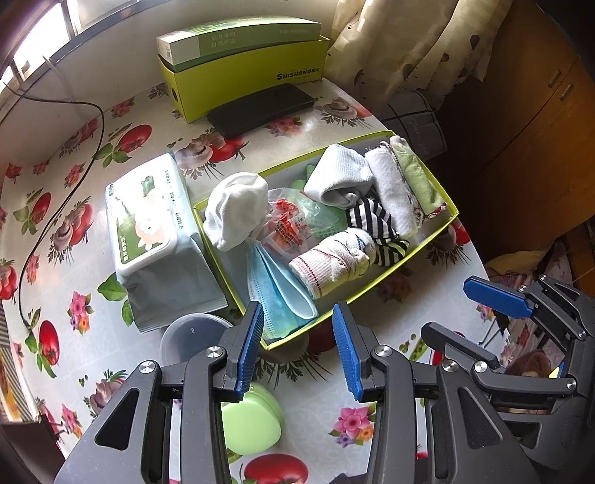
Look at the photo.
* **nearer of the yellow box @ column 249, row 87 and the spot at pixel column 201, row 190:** the spot at pixel column 201, row 190
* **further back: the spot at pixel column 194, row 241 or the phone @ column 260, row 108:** the phone @ column 260, row 108
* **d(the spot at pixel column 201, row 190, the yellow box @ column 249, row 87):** 8.0 inches
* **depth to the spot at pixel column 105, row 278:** 8.0 inches
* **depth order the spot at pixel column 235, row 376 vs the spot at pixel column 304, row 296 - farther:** the spot at pixel column 304, row 296
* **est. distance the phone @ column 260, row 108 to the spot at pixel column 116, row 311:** 13.4 inches
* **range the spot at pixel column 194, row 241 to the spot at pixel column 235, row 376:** 5.3 inches
